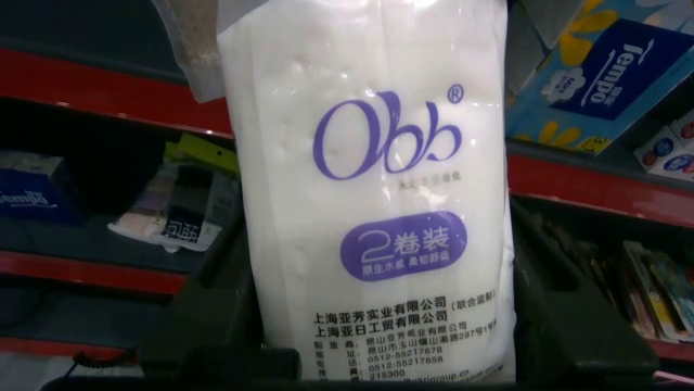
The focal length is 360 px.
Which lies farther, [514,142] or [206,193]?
[206,193]

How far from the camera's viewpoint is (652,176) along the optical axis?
0.373 m

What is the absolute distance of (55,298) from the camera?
872 millimetres

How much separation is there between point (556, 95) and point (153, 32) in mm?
370

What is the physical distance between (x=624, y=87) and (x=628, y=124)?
48mm

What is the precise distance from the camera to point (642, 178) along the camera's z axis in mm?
373

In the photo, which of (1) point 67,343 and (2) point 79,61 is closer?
(2) point 79,61

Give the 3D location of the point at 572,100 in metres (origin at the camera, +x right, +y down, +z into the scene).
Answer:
(0.198, -0.082, 0.308)

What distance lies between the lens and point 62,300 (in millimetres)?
871

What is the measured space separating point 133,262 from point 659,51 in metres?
0.733

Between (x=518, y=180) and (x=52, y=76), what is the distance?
426 mm

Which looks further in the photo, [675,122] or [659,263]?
[659,263]

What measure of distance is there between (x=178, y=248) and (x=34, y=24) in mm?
402

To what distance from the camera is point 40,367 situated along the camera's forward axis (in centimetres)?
85.7

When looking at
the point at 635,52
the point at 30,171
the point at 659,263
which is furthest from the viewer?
the point at 659,263

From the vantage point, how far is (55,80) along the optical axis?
0.949ft

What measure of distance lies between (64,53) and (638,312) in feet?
3.154

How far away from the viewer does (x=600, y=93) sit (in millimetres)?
299

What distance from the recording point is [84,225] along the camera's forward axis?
631 mm

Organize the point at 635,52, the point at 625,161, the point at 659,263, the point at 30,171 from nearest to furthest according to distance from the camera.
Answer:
the point at 635,52 → the point at 625,161 → the point at 30,171 → the point at 659,263

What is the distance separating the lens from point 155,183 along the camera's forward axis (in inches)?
26.41

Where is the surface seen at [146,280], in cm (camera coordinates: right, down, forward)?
(-34.7, 15.1, 62.3)

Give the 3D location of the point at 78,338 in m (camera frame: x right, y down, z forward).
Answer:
(-0.630, 0.339, 0.838)
